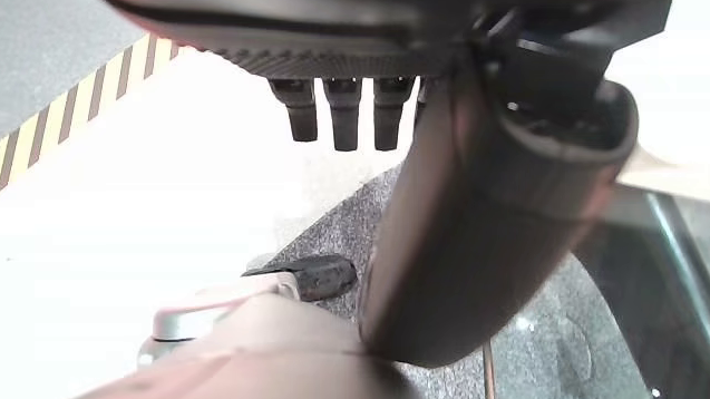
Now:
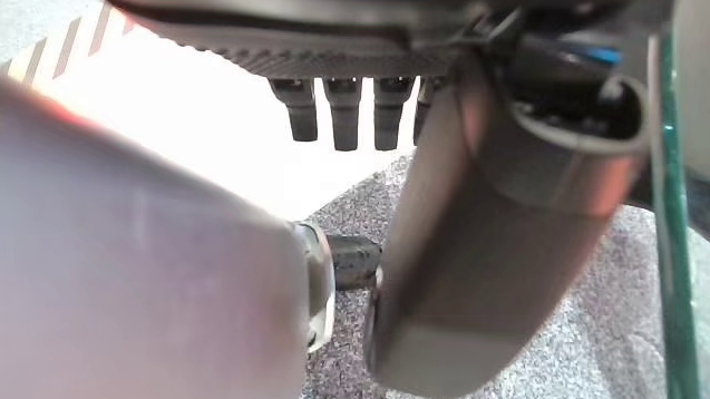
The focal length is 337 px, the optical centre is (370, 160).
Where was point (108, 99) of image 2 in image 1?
[111, 158]
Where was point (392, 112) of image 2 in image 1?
on the gripper
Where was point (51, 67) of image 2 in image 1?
[57, 134]
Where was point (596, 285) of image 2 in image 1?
hidden
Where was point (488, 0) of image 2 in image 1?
on the gripper
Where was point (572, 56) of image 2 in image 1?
moved
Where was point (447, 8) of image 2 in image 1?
on the gripper
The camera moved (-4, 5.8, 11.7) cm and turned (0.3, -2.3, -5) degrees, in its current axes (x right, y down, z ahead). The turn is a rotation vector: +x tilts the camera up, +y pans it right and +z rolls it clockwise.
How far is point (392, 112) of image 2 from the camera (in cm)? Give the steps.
Match in image 1: it moves with the camera, so can't triangulate
Depth: about 16.6 cm
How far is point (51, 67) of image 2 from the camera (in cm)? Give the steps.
Match in image 1: (57, 134)
Lens distortion: small
Corrected for the turn = (57, 134) rotated by (-0.3, 2.3, 5) degrees = (85, 111)
Shift in y = 111 - 67 = 44 px
Pixels from centre = 111 - 160 = -49 px
Depth = (focal length * move down - pixels from centre * move ahead) / shift = (337 * 5.8 - (-49) * 11.7) / 44 = (1954.6 - (-573.3)) / 44 = 2527.9 / 44 = 57.5 cm
